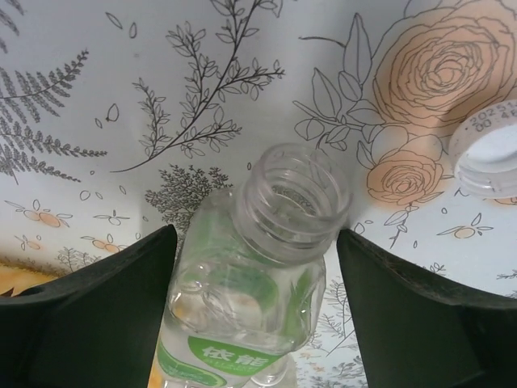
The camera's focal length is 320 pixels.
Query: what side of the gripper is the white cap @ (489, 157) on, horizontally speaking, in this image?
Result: right
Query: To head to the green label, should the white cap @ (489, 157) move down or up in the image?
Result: down
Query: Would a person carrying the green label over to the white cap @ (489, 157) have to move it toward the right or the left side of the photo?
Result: right
